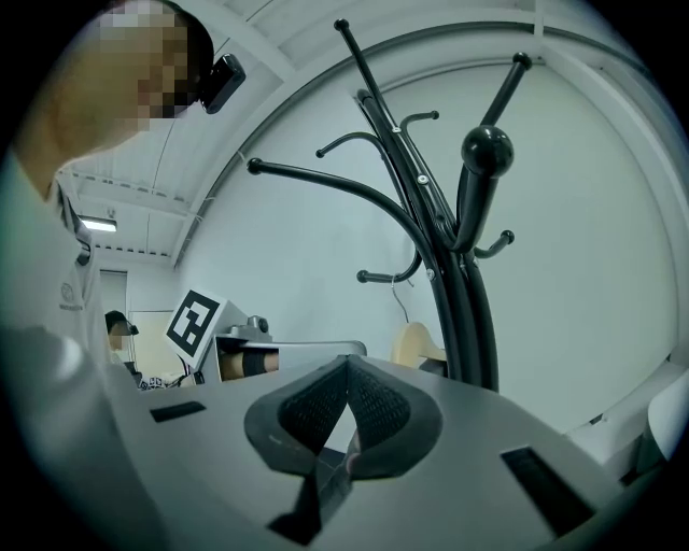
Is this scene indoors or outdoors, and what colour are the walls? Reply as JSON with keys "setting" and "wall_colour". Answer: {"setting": "indoors", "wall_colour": "white"}
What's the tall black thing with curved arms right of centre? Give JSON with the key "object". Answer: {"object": "coat rack"}
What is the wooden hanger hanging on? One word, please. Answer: Rack
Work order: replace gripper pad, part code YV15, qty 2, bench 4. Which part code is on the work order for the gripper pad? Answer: The part code for the gripper pad is YV15.
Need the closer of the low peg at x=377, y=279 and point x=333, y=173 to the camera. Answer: Closer: the low peg at x=377, y=279
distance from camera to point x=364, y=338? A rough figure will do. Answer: Its depth is about 458 mm.
